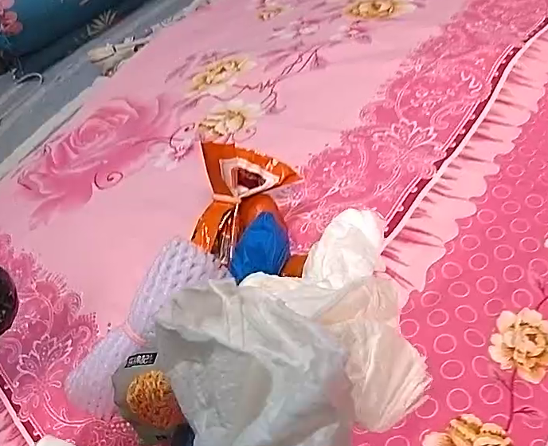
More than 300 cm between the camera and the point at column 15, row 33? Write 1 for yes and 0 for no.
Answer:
0
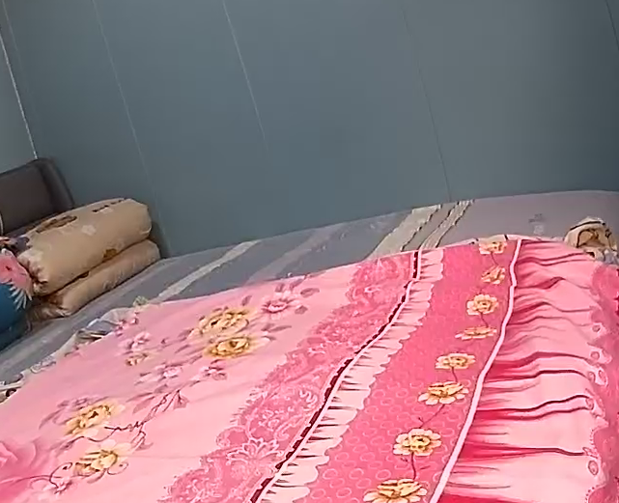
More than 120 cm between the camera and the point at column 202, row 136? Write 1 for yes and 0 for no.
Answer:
1
